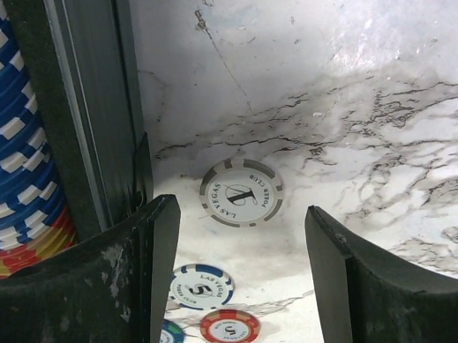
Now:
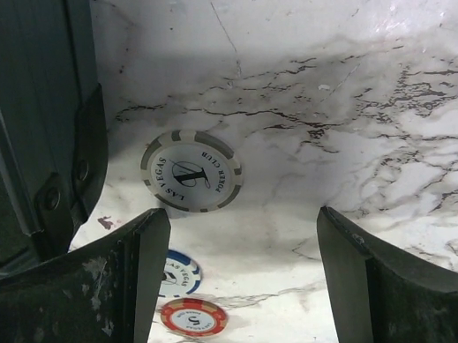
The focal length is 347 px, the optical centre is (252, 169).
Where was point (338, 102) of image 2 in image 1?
[330, 124]
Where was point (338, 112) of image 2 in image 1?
[331, 132]
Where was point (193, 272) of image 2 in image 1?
[226, 282]
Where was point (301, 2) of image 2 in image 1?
[291, 54]
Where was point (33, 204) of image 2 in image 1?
[113, 224]
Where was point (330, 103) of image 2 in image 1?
[324, 126]
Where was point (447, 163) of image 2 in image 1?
[427, 162]
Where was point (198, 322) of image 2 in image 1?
[234, 331]
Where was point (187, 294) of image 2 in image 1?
[222, 304]
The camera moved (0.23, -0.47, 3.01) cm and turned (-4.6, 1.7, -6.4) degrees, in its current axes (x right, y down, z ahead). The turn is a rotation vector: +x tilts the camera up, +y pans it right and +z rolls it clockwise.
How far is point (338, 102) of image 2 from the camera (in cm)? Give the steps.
Same point in image 1: (330, 124)
Lens distortion: small
Without the rotation = (330, 124) rotated by (4.6, -1.7, 6.4) degrees = (326, 104)
Shift in x = 326 − 338 = -12 px
Pixels from centre = 326 − 252 = 74 px
Depth = (focal length × move right − pixels from centre × move ahead) ÷ shift = (347 × 0.23 − 74 × 3.01) ÷ (-12) = (79.81 − 222.74) ÷ (-12) = -142.93 ÷ (-12) = 11.9 cm
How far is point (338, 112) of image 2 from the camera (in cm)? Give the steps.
Same point in image 1: (331, 132)
Lens distortion: small
Without the rotation = (331, 132) rotated by (4.6, -1.7, 6.4) degrees = (326, 112)
Shift in x = 326 − 338 = -12 px
Pixels from centre = 326 − 252 = 74 px
Depth = (focal length × move right − pixels from centre × move ahead) ÷ shift = (347 × 0.23 − 74 × 3.01) ÷ (-12) = (79.81 − 222.74) ÷ (-12) = -142.93 ÷ (-12) = 11.9 cm
